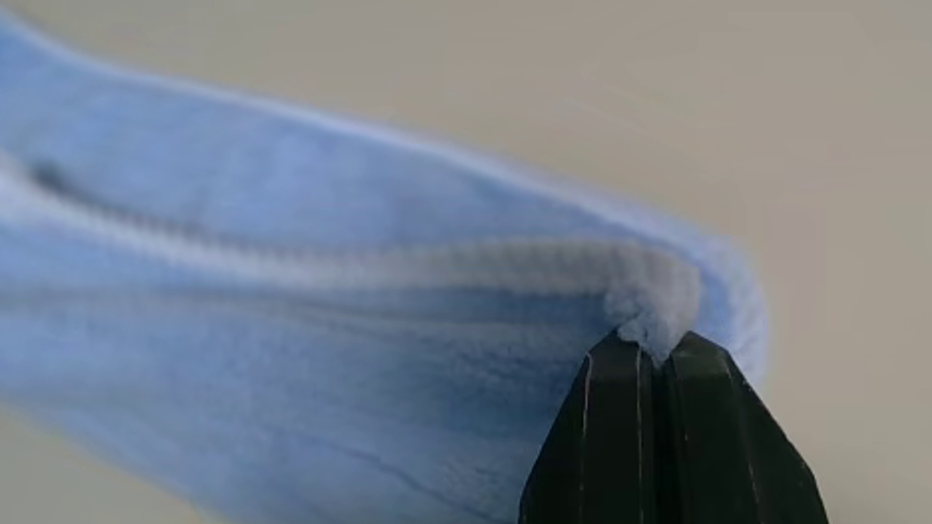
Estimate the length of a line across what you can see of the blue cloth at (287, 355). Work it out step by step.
Real size ≈ 10.0 cm
Endpoints: (233, 519), (365, 124)
Apparent size = √((365 - 233)² + (519 - 124)²) = 416 px
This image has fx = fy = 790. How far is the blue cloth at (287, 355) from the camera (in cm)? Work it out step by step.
Depth = focal length × real size / apparent size = 790 × 10.0 / 416 = 19.0 cm
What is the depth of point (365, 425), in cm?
17.0
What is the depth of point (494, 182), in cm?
19.2
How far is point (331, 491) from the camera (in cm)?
16.8
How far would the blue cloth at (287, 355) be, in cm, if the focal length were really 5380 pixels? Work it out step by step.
Depth = focal length × real size / apparent size = 5380 × 10.0 / 416 = 129.3 cm
